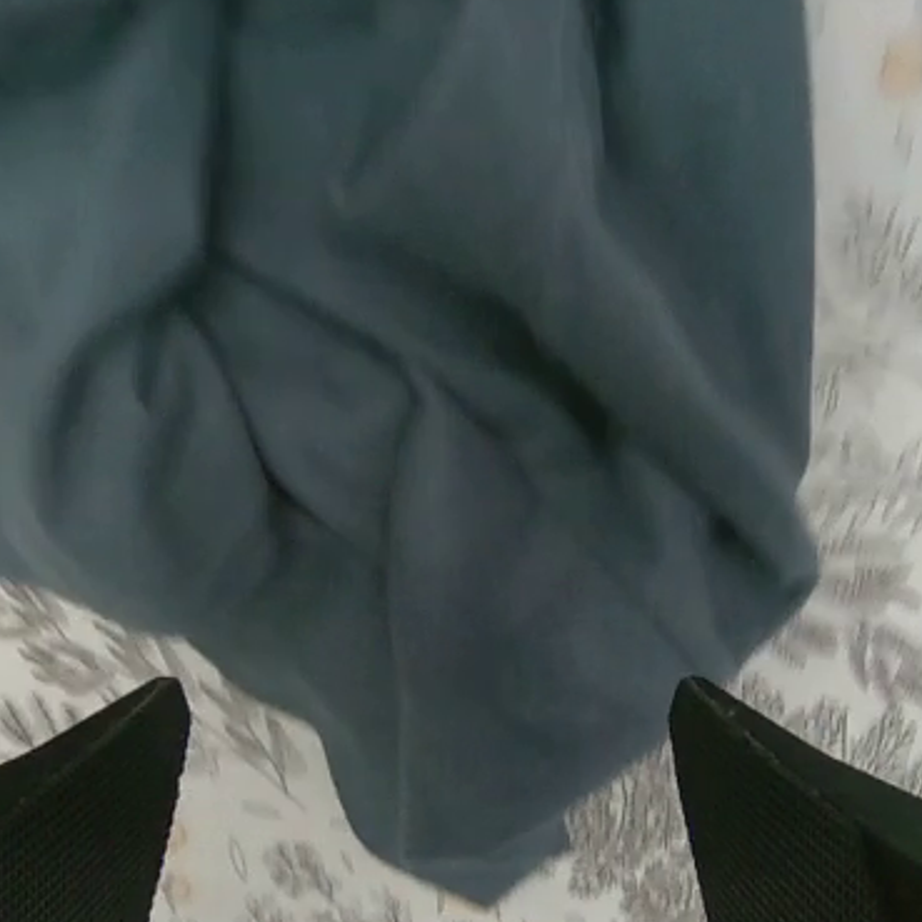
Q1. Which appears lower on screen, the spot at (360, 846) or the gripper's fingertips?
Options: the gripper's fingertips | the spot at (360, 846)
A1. the spot at (360, 846)

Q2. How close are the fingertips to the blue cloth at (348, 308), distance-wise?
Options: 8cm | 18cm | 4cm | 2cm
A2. 8cm

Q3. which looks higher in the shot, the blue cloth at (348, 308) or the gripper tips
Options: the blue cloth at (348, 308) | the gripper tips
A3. the blue cloth at (348, 308)

